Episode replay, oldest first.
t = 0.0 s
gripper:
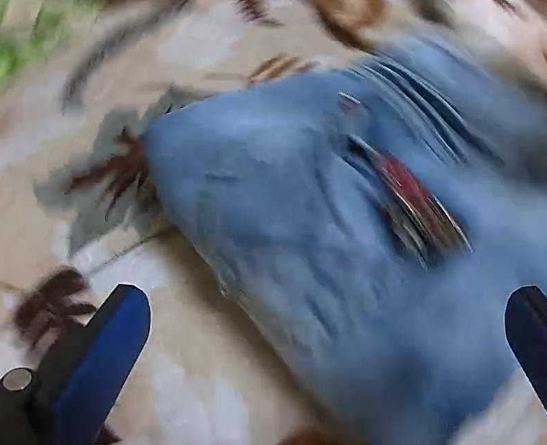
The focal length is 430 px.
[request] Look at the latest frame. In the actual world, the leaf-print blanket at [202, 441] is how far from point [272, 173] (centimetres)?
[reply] 13.6
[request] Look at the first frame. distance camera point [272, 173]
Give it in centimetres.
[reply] 20.0
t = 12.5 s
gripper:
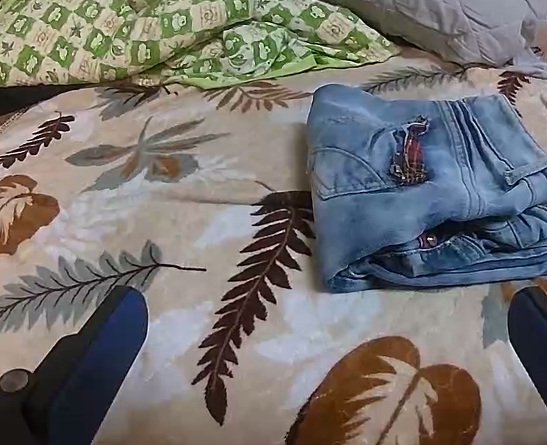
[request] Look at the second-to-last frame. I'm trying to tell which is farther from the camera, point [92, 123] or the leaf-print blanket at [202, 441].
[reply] point [92, 123]
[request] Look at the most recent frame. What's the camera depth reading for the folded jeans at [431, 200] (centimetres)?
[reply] 28.0
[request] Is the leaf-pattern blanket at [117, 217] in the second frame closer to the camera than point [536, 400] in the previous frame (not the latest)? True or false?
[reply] False.
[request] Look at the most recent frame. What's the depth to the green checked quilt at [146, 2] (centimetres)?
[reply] 55.9
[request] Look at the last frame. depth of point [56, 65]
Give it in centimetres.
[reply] 53.8
